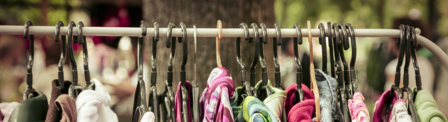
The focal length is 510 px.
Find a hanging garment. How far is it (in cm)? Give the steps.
Location: (292, 95)
Endpoints: (284, 104), (309, 88)
Span in pixels = √((309 − 284)² + (104 − 88)²) = 30 px
True span ≈ 5.2 cm
Depth = focal length × true span / span in pixels = 510 × 5.2 / 30 = 88.4 cm
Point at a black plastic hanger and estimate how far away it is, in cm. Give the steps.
Location: (298, 65)
Endpoints: (296, 22), (299, 102)
Span in pixels = √((299 − 296)² + (102 − 22)²) = 80 px
True span ≈ 14.1 cm
Depth = focal length × true span / span in pixels = 510 × 14.1 / 80 = 89.9 cm
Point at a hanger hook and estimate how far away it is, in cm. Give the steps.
Location: (29, 63)
Endpoints: (28, 20), (30, 97)
Span in pixels = √((30 − 28)² + (97 − 20)²) = 77 px
True span ≈ 13.3 cm
Depth = focal length × true span / span in pixels = 510 × 13.3 / 77 = 88.1 cm
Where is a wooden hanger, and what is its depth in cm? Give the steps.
Location: (217, 43)
Endpoints: (218, 66), (219, 20)
Span in pixels = √((219 − 218)² + (66 − 20)²) = 46 px
True span ≈ 8.1 cm
Depth = focal length × true span / span in pixels = 510 × 8.1 / 46 = 89.8 cm
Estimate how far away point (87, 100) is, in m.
0.83
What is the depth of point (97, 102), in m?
0.84
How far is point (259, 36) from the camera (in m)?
0.92
